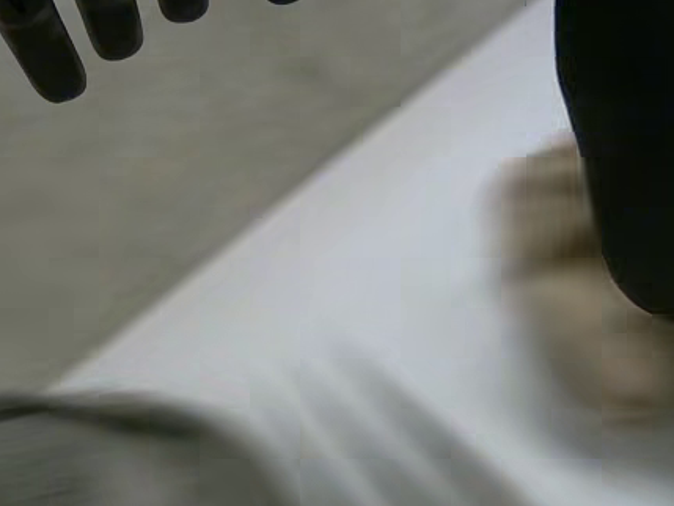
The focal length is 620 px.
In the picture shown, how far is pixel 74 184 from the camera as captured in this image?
62.4 centimetres

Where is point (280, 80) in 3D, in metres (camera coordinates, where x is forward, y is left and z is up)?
(0.696, 0.065, 0.196)

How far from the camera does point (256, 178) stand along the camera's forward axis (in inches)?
28.16

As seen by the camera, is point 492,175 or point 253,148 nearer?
point 492,175

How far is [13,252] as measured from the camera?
615 mm

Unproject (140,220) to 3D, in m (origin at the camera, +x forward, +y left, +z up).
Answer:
(0.667, 0.216, 0.036)

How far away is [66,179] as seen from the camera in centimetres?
61.9

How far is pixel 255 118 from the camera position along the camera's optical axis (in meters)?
0.69

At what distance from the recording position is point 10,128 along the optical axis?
1.916 ft

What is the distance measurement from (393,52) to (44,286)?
48.5cm

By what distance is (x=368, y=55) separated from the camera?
73.6cm

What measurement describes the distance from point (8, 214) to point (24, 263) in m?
0.05

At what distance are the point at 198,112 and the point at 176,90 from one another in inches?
1.30

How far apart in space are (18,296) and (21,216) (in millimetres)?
87

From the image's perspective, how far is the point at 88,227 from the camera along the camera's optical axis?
643mm

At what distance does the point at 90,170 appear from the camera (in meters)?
0.63

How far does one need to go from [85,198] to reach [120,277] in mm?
97

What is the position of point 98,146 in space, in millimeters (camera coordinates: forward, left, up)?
(624, 248, 110)

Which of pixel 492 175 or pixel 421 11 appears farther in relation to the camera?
pixel 421 11

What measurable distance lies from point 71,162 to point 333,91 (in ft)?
1.01
